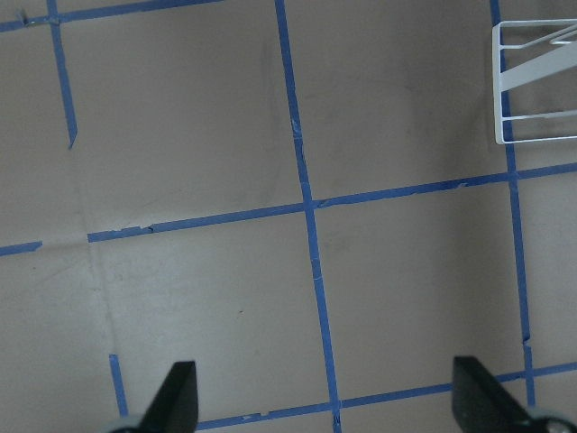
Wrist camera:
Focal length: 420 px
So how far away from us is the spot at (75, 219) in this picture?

~46.6 centimetres

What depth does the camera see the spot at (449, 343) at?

~49.5 centimetres

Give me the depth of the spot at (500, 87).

~45.9 centimetres

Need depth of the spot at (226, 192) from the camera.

~47.0 centimetres

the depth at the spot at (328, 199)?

~47.5 centimetres

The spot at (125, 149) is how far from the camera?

~46.2 centimetres

